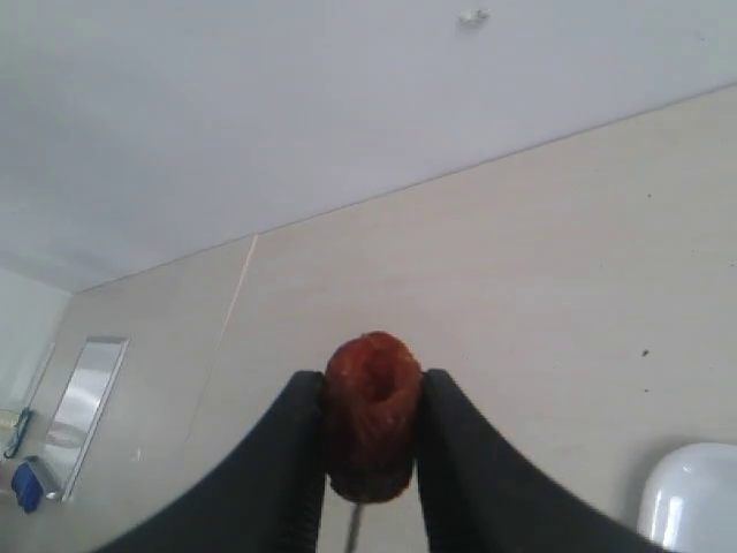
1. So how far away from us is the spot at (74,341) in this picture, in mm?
The camera is 1495 millimetres from the spot at (74,341).
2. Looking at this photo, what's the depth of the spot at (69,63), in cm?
Depth: 50.4 centimetres.
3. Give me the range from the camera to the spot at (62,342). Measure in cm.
The spot at (62,342) sits about 162.0 centimetres away.
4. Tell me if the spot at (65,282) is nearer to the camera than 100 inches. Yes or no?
Yes.
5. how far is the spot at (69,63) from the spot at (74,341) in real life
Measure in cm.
approx 117.9 centimetres
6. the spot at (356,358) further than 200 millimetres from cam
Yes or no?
No.
